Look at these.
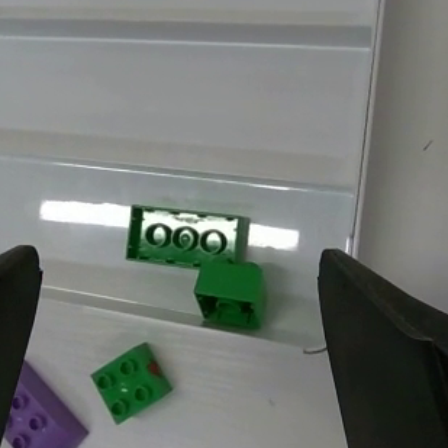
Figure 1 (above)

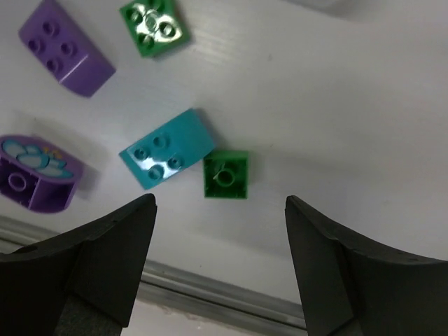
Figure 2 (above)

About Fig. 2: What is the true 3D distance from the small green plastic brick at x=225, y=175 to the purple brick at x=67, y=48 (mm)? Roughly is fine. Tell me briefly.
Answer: Around 136 millimetres, point to point.
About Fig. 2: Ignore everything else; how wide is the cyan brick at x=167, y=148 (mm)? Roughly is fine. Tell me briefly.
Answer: It measures about 30 millimetres.
